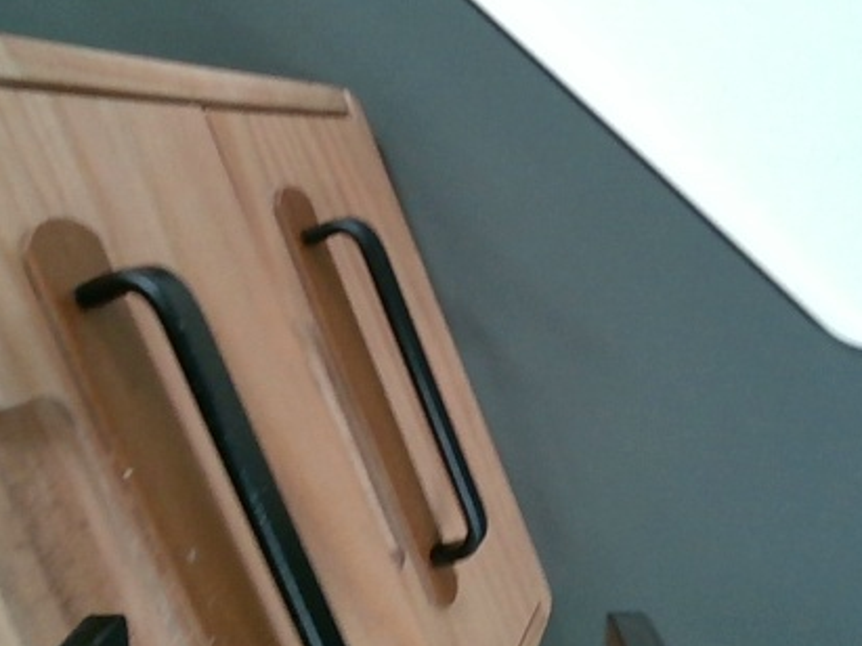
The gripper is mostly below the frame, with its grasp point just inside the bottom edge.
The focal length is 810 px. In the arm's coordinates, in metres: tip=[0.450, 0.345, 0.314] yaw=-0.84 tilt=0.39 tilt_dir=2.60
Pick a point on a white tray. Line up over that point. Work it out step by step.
White tray: pixel (823, 34)
Going straight down, the gripper lands at: (612, 310)
Gap right in the image ≈ 0.094 m
Gap up in the image ≈ 0.140 m
Image right, in the arm's axes = (cos(yaw), sin(yaw)) = (cos(-0.84), sin(-0.84)) = (0.667, -0.745)
Image up, in the arm's axes = (-sin(yaw), cos(yaw)) = (0.745, 0.667)
Move = gap right · image right + gap up · image up = 0.094 · (0.667, -0.745) + 0.140 · (0.745, 0.667) = (0.167, 0.023) m
Goal = tip + move = (0.450, 0.345) + (0.167, 0.023) = (0.617, 0.368) m
Distance to move = √(0.167² + 0.023²) = 0.169 m
Lined up to begin with (within 0.02 m)? 0.169 ≥ 0.02, so no
